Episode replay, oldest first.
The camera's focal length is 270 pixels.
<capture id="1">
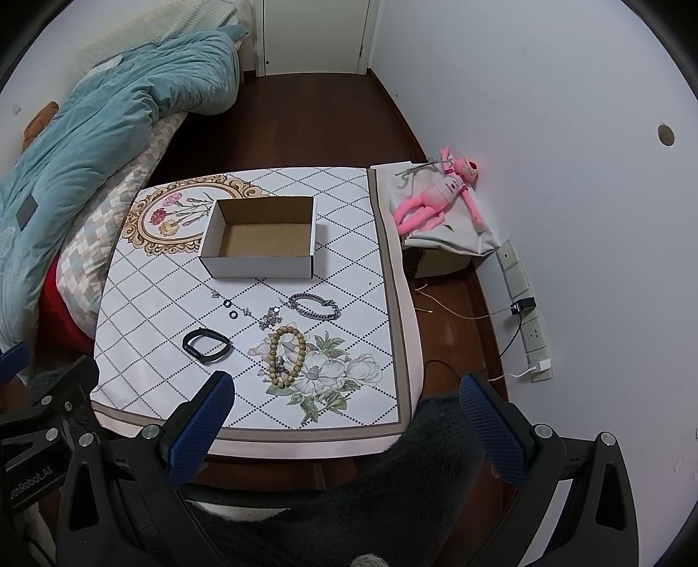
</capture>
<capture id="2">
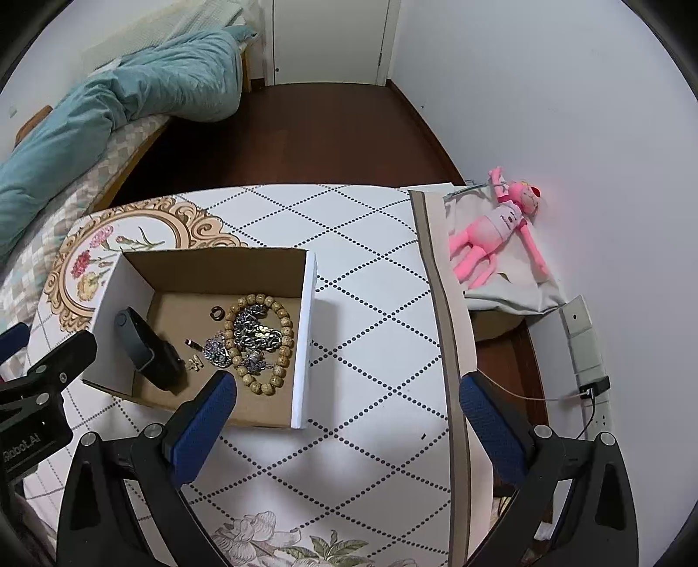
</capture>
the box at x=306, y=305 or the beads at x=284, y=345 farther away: the beads
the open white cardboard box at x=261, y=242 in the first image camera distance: 462mm
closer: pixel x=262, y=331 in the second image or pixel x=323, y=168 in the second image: pixel x=262, y=331 in the second image
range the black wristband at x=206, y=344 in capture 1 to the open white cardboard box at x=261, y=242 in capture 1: 202mm
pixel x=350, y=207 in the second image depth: 309mm
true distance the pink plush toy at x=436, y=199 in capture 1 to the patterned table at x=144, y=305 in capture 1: 888mm
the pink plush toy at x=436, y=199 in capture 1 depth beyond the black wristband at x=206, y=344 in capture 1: 467mm
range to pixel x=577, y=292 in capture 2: 466mm
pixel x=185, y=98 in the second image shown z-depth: 544mm
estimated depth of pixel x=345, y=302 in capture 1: 439mm
